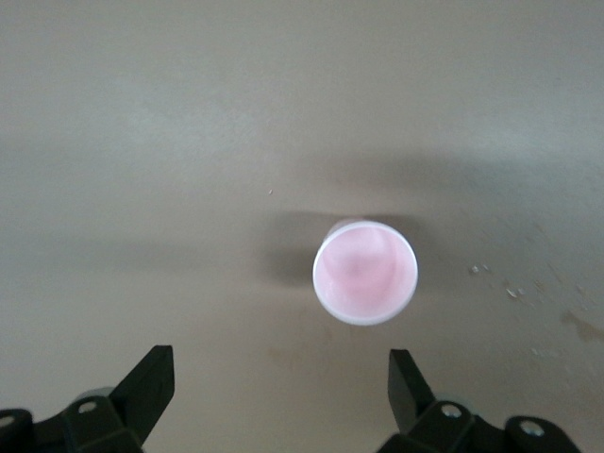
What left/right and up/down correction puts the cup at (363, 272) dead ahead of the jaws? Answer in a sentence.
Shift it 6.6 cm to the right and 0.6 cm up.

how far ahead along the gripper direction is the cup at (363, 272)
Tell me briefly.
Approx. 18.6 cm.

